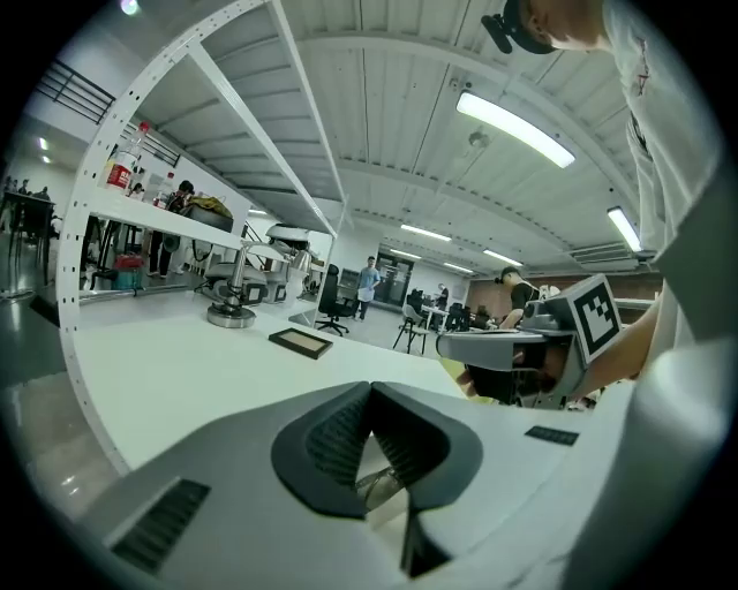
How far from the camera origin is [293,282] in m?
0.449

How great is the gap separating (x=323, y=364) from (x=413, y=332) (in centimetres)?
261.7

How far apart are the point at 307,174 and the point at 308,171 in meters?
0.076

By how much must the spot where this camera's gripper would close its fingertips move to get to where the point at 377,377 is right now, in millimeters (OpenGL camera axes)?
(20, -153, -286)

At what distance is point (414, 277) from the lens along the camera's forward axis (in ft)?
14.354

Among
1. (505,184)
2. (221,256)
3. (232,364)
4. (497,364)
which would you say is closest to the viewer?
(497,364)

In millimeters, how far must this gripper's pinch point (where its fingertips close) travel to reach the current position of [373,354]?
453

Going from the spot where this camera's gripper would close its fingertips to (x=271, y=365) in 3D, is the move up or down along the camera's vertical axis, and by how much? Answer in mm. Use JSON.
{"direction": "down", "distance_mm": 98}

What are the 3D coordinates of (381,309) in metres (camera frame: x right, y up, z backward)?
(0.378, -0.431, -4.402)

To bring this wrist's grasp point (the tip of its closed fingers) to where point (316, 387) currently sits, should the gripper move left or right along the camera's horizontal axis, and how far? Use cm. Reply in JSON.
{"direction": "left", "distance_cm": 10.1}

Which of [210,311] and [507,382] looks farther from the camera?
[210,311]

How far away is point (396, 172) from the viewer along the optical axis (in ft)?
7.839

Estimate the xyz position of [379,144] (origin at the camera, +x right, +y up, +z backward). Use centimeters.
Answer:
(18.8, 203.9, -196.3)

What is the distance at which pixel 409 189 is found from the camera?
2.852 metres

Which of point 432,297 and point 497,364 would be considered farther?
point 432,297

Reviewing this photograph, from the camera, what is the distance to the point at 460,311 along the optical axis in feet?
14.199

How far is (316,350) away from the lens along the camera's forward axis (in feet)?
1.381

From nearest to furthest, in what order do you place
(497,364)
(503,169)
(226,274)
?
(497,364) < (226,274) < (503,169)

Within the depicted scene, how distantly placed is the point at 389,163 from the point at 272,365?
299.5 centimetres

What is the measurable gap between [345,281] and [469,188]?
333.5 cm

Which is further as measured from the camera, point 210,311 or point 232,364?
point 210,311

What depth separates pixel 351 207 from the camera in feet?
13.888

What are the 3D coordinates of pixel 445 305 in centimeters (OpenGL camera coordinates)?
(205.8, -34.8, -427.0)

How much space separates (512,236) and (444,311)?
241.1 centimetres

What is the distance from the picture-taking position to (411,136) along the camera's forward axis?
1685 mm

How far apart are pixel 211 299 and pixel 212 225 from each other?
442 mm

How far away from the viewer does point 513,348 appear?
12.1cm
